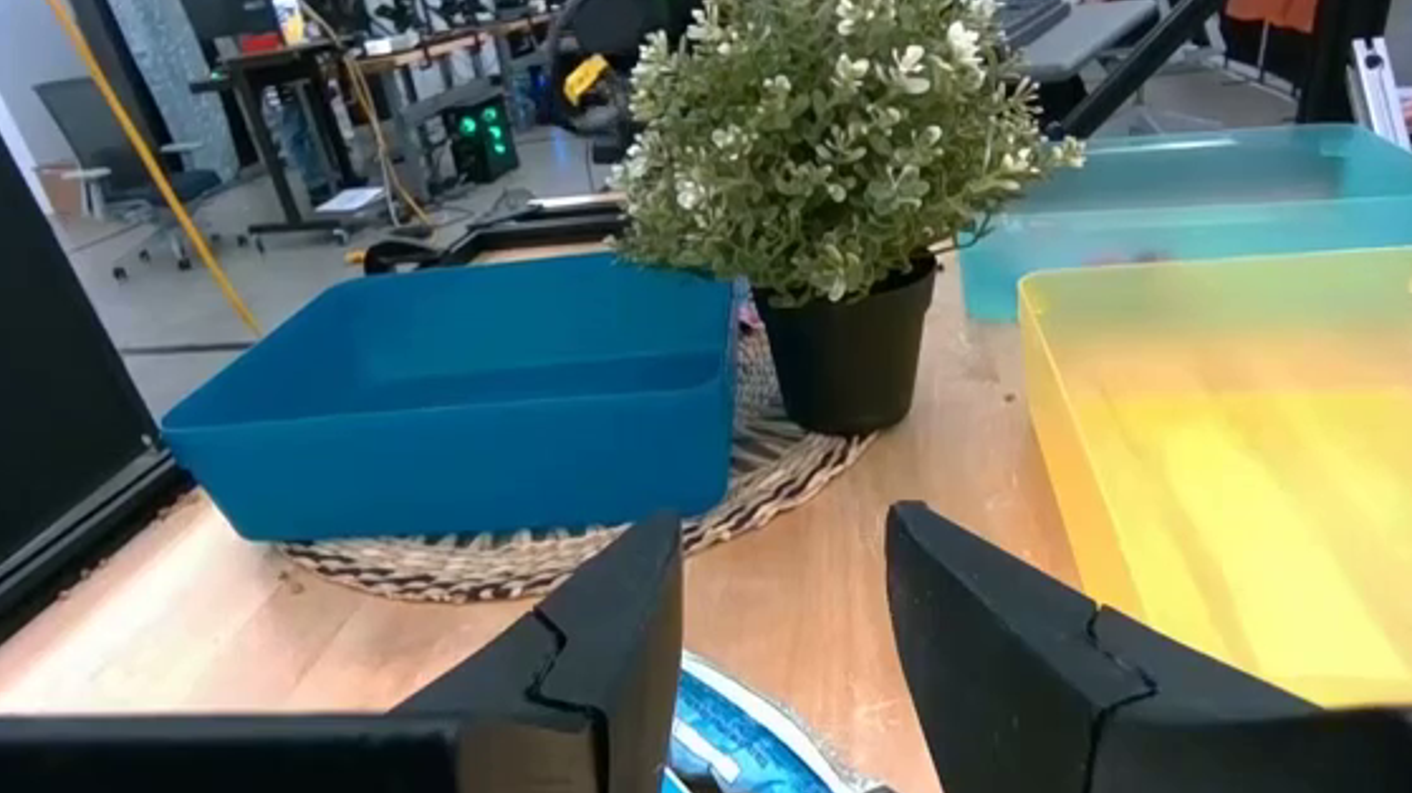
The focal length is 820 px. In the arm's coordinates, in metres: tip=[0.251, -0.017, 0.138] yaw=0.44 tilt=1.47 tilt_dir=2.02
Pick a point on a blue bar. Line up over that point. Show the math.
Blue bar: at (759, 771)
Where the gripper would land: below the image
Error right in the image: about -0.010 m
Error up in the image: about 0.066 m
Image right, in the arm's axes = (cos(yaw), sin(yaw)) = (cos(0.44), sin(0.44)) = (0.905, 0.426)
Image up, in the arm's axes = (-sin(yaw), cos(yaw)) = (-0.426, 0.905)
Move = error right * image right + error up * image up = -0.010 * (0.905, 0.426) + 0.066 * (-0.426, 0.905) = (-0.037, 0.055) m
Target = tip + move = (0.251, -0.017) + (-0.037, 0.055) = (0.214, 0.038) m
Distance to move = sqrt((-0.037)^2 + 0.055^2) = 0.066 m
Lined up before the move (within 0.02 m)? 0.066 >= 0.02, so no
